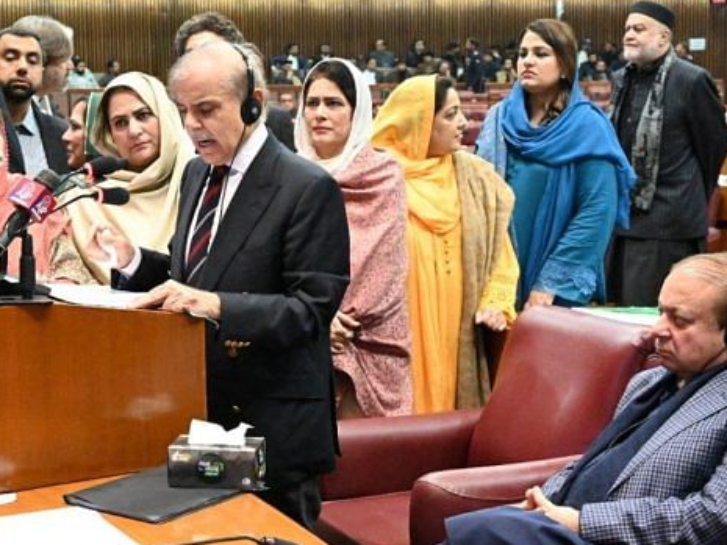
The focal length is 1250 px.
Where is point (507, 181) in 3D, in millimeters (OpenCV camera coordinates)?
(436, -275, 3780)

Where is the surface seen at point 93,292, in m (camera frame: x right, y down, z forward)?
(-0.45, 0.03, 2.07)

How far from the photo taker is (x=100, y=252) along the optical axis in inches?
92.8

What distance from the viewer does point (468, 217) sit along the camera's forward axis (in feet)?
11.0

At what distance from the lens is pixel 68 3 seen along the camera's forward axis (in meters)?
16.6

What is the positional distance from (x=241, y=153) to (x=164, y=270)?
0.34 m

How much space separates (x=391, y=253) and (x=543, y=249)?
0.71 m

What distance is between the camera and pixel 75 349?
1887 millimetres

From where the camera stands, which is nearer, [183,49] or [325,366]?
[325,366]

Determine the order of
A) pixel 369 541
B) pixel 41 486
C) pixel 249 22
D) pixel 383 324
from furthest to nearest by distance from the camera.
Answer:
pixel 249 22
pixel 383 324
pixel 369 541
pixel 41 486

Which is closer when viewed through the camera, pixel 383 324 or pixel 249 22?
pixel 383 324

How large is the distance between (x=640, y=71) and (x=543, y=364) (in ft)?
7.09

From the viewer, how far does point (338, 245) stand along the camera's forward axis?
2117 millimetres

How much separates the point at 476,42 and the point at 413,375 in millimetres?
14606

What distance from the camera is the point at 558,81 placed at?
374 centimetres

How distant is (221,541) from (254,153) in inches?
27.6

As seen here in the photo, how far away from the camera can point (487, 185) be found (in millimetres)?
3418

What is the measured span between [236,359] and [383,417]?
0.91 meters

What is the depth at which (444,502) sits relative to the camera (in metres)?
2.34

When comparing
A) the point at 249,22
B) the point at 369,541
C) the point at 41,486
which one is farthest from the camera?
the point at 249,22

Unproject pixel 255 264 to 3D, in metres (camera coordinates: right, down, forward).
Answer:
(-0.18, -0.01, 2.08)

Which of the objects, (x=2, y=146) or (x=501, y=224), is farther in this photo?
(x=501, y=224)

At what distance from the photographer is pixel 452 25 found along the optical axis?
61.6 ft
